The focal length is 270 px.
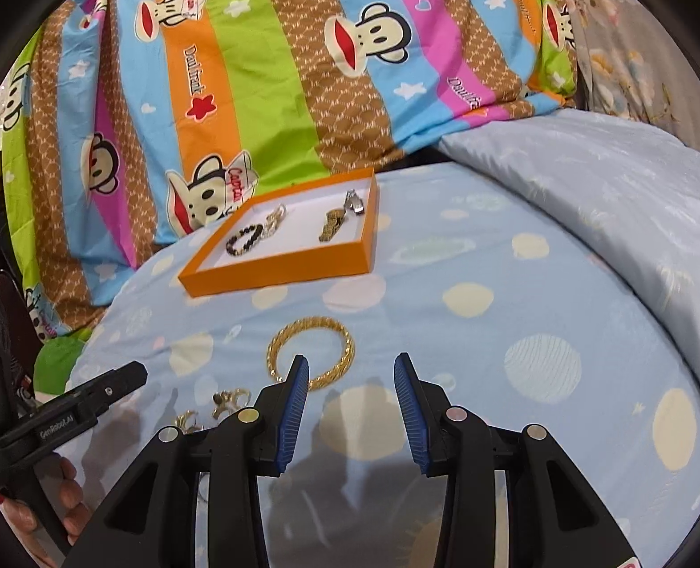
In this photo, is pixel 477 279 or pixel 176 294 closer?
pixel 477 279

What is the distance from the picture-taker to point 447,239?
23.7cm

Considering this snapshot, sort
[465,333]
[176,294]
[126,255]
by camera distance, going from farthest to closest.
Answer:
[126,255], [176,294], [465,333]

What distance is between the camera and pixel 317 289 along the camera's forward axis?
22.9 cm

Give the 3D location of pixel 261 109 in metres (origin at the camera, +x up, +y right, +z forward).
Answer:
(0.352, -0.175, 0.451)

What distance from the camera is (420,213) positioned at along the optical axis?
0.287m

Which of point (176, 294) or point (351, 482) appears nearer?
point (351, 482)

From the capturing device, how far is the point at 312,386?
0.156 metres

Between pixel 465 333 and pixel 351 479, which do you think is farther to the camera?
pixel 465 333

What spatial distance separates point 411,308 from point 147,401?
23.6cm

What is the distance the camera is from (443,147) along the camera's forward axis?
41.4 centimetres

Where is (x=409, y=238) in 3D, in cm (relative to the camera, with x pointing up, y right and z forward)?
(4.4, 5.6, 25.4)

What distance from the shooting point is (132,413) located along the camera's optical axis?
16.9 centimetres

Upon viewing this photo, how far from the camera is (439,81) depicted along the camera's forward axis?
1.422 feet

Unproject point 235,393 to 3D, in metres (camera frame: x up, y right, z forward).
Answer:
(-0.074, -0.078, 0.165)

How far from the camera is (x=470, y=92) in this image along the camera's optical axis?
438 millimetres

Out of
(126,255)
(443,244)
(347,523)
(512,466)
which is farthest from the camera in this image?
(126,255)

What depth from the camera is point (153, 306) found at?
297 mm

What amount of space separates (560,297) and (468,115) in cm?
44.3

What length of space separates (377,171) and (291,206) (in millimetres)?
171

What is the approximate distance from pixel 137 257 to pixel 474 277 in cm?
68.1

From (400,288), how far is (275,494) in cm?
16.2

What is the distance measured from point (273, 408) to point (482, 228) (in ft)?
0.776
